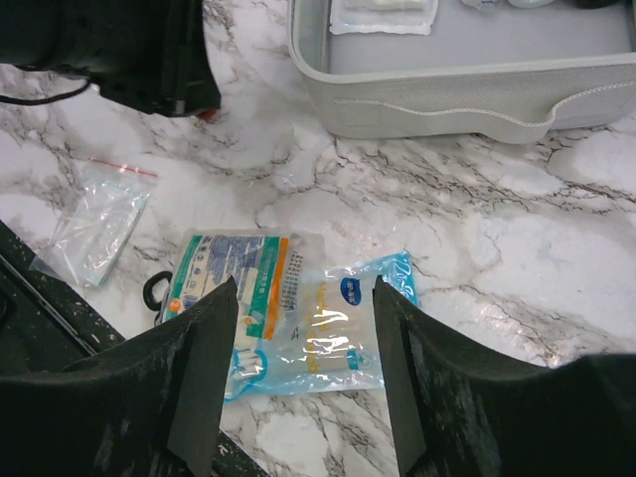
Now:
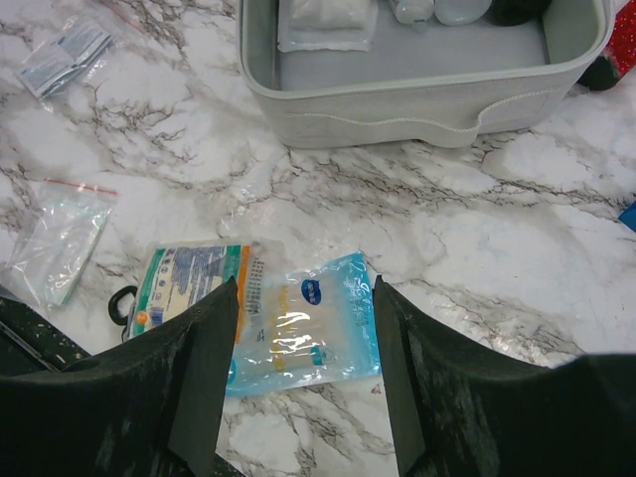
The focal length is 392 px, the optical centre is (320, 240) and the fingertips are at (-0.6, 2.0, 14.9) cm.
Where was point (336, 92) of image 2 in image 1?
[393, 77]
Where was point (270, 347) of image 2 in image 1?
[304, 346]
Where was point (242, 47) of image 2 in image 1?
[293, 27]
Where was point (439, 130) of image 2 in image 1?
[505, 124]
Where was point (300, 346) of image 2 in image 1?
[335, 348]
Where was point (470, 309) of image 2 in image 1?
[524, 323]
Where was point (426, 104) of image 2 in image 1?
[493, 94]
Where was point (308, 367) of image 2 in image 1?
[343, 370]
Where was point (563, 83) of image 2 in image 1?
out of view
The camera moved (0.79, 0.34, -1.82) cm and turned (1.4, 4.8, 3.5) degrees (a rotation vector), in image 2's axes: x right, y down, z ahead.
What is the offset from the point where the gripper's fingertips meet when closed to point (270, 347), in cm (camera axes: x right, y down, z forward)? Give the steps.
Same point in image 1: (304, 346)
Lens distortion: small
Corrected for the turn = (304, 346) rotated by (-1.4, -4.8, -3.5) degrees = (278, 359)
Disparity in y = 359 - 347 = 12 px
Pixels from centre = 359 - 240 = 119 px
Depth = (focal length * move down - pixels from centre * move ahead) / disparity = (392 * 0.34 - 119 * (-1.82)) / 12 = (133.28 - (-216.58)) / 12 = 349.86 / 12 = 29.2 cm
Right of the camera = (x - centre x) * depth / focal length = (270 - 320) * 29.2 / 392 = -3.7 cm
Down from the camera = (y - centre y) * depth / focal length = (347 - 240) * 29.2 / 392 = 8.0 cm
Offset = (right, down, depth) - fingertips = (-3.7, 8.0, 29.2) - (-0.6, 2.0, 14.9) = (-3.1, 6.0, 14.3) cm
If I closed now, would that point be between the fingertips? no
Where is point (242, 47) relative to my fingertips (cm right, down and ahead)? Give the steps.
Same point in image 1: (293, 27)
Lens distortion: small
Corrected for the turn = (293, 27) rotated by (-1.4, -4.8, -3.5) degrees = (248, 40)
Disparity in y = 40 - 47 = -7 px, too small to triangulate
Depth by eye ~ 28.6 cm
Right of the camera ~ -5.7 cm
Down from the camera ~ -14.3 cm
Offset = (right, down, depth) - fingertips = (-5.7, -14.3, 28.6) - (-0.6, 2.0, 14.9) = (-5.1, -16.3, 13.7) cm
If I closed now, would that point be between the fingertips? no
